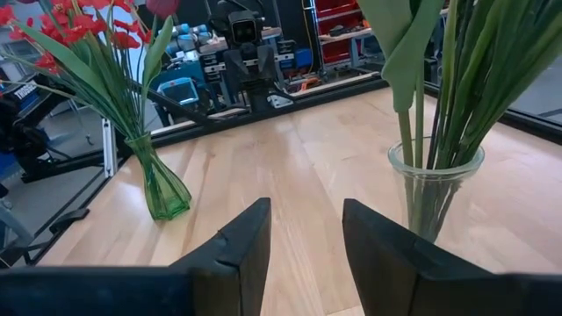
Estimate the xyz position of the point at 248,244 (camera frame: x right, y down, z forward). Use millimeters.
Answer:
(-8, 20, 67)

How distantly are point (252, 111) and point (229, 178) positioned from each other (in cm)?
29.4

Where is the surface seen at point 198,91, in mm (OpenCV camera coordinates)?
(-745, -601, 2523)

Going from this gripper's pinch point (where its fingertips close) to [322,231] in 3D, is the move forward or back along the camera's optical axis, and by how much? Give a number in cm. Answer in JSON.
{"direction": "forward", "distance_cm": 21.4}

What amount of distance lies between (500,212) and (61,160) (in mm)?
930

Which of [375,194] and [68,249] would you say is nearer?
[375,194]

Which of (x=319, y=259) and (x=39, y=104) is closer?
(x=319, y=259)

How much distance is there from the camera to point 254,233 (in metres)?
0.074

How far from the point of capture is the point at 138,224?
16.83 inches

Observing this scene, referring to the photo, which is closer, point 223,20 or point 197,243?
point 197,243

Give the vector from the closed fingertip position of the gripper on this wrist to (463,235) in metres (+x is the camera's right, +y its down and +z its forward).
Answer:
(0.164, 0.056, 0.163)

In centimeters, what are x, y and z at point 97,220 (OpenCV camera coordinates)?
(-30.8, 10.3, 46.9)

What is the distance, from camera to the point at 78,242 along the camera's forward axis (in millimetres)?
423

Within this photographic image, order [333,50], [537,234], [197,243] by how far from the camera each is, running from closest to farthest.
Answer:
[537,234] → [197,243] → [333,50]

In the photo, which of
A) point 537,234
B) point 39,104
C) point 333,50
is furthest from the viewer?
point 333,50

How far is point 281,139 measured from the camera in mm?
591

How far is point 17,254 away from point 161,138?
0.389m

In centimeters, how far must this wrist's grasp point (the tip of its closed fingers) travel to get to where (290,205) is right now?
27.4

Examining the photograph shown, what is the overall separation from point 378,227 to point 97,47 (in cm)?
39.9

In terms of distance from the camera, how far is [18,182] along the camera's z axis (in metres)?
0.717

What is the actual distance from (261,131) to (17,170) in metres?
0.641

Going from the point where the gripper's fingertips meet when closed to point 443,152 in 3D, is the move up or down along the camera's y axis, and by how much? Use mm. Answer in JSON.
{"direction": "up", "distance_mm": 22}

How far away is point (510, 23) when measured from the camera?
4.45 inches

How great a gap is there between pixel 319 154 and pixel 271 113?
281mm

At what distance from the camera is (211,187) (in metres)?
0.477

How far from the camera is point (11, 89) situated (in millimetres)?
684

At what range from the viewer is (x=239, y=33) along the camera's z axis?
1.708ft
